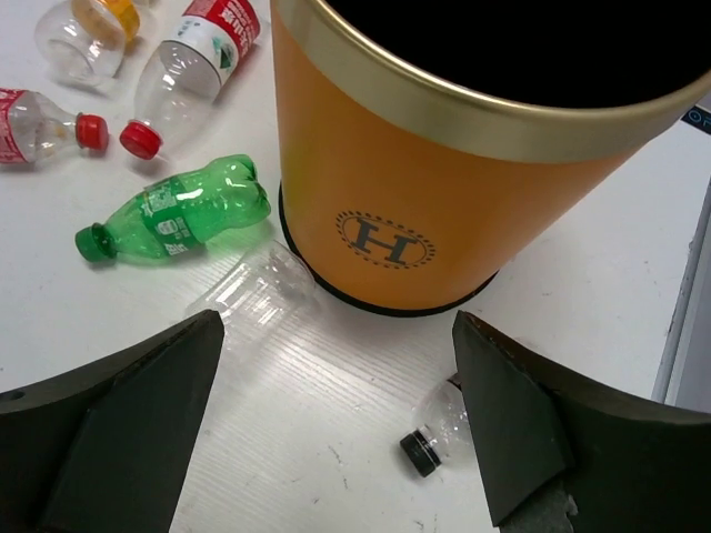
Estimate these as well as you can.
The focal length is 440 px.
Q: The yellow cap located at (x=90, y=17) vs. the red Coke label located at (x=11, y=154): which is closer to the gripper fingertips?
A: The red Coke label
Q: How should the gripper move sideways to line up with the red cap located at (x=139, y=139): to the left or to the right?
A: Left
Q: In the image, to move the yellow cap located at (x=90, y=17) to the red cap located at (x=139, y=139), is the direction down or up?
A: Down
